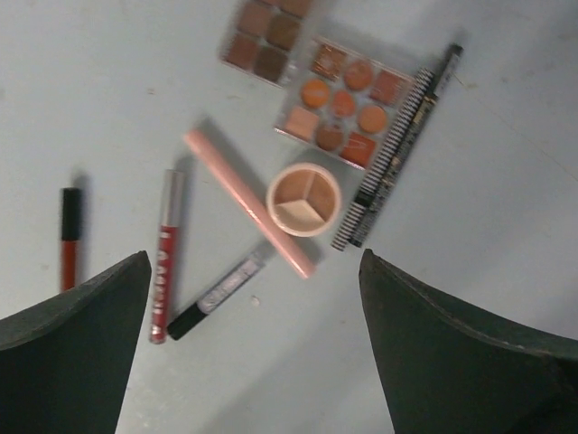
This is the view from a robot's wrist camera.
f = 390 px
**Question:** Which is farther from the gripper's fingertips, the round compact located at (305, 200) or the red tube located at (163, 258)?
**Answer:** the red tube

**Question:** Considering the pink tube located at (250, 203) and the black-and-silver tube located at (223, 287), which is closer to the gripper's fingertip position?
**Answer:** the pink tube

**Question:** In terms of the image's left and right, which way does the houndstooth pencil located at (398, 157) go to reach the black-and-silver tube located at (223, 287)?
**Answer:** left

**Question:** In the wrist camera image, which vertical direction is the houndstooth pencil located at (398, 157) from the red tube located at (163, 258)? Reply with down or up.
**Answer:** up

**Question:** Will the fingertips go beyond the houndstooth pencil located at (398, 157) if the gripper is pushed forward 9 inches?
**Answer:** yes

